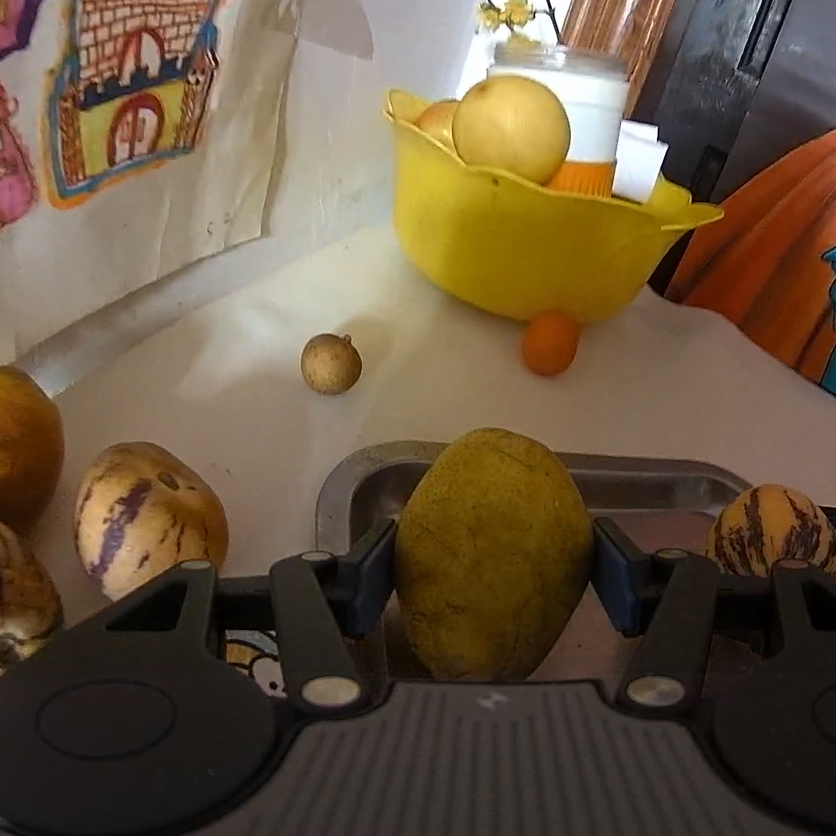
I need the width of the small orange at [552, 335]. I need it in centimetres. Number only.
2.9
